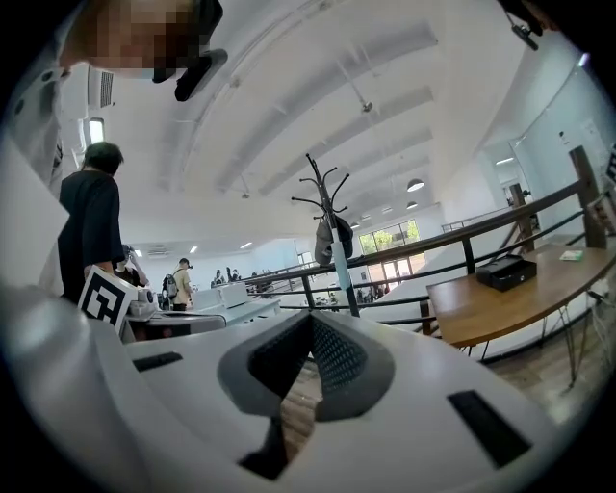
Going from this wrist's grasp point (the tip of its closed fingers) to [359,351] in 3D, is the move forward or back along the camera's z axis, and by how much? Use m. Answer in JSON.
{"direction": "back", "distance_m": 0.045}

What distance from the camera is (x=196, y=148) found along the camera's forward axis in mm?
2224

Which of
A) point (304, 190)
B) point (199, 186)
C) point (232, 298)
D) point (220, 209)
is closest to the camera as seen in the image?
point (232, 298)

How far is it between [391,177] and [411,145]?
148.5 centimetres

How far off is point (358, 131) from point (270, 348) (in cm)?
431.7

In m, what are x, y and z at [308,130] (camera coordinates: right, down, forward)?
(-0.019, -2.563, 2.862)

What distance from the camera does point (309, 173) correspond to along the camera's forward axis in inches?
182.35

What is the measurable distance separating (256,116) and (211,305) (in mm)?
3334

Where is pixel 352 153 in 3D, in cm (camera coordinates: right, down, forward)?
(131.0, -267.2, 390.2)

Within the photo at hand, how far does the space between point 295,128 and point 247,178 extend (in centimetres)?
203.2

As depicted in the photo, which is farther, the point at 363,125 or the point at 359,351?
the point at 363,125

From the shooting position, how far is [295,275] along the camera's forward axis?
159.6cm

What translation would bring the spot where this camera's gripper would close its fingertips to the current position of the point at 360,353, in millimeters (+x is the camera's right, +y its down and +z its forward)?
(33, 3, -46)

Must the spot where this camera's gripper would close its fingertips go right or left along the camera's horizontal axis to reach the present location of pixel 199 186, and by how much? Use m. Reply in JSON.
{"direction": "left", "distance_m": 3.048}

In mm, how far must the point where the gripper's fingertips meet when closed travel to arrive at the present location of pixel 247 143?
3718

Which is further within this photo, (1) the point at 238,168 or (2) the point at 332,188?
(2) the point at 332,188

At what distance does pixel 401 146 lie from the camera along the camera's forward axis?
3.552m

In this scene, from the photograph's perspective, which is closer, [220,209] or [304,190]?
[220,209]

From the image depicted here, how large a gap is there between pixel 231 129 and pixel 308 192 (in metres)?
3.727

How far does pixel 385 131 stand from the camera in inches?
119.34

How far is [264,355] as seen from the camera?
0.063m

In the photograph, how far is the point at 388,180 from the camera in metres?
5.094

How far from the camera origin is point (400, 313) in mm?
2314

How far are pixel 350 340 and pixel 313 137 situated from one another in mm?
4046

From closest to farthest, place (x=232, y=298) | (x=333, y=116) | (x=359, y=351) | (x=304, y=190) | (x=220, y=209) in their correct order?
1. (x=359, y=351)
2. (x=232, y=298)
3. (x=333, y=116)
4. (x=220, y=209)
5. (x=304, y=190)

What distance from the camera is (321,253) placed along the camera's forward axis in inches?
36.86

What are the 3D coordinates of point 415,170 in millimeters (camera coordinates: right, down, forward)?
(4005, -2692, 4461)
